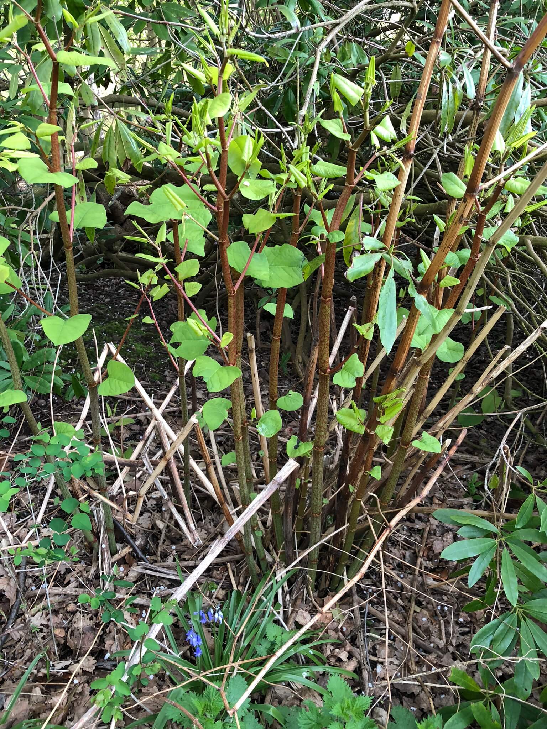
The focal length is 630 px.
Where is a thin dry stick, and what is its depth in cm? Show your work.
Pixel: (345, 588)
Endpoints: (231, 713), (463, 431)
Span in the image = √((463 − 231)² + (713 − 431)²) = 365 px
Real span ≈ 55.2 cm
Distance from the camera = focal length × real span / span in the image = 630 × 55.2 / 365 = 95.3 cm
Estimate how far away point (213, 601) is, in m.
1.30
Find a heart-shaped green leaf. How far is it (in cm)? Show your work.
Pixel: (65, 328)
Endpoints: (43, 331), (89, 324)
Span in the image = √((89 − 43)² + (331 − 324)²) = 47 px
Real span ≈ 6.6 cm
Distance from the camera = focal length × real span / span in the image = 630 × 6.6 / 47 = 88.5 cm
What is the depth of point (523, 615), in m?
1.04
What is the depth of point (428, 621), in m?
1.32
